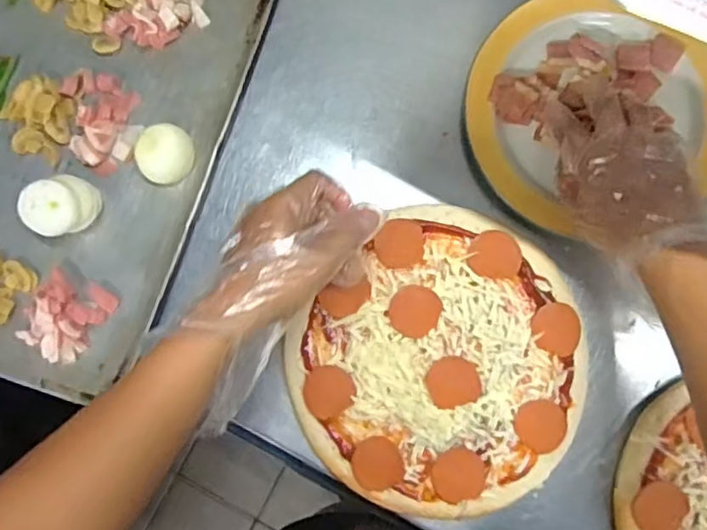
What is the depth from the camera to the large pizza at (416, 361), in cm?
53.4
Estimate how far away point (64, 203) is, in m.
0.53
